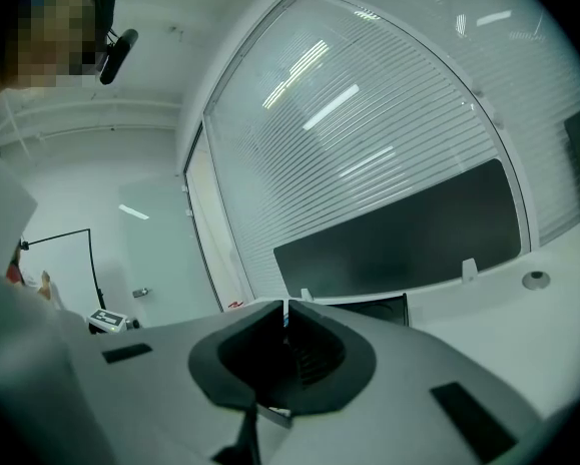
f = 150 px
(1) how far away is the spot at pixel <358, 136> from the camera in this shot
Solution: 39.0 centimetres
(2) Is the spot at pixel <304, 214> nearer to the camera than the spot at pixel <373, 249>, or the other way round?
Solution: The spot at pixel <373, 249>
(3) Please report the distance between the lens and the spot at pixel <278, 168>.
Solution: 61.6 centimetres
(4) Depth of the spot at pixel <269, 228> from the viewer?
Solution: 71.5 centimetres
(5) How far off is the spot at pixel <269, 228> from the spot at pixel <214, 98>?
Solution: 122.4 centimetres
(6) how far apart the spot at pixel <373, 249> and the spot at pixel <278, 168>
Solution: 47.9 centimetres
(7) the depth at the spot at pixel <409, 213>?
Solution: 32.0 centimetres
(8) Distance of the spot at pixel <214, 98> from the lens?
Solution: 91.3 centimetres
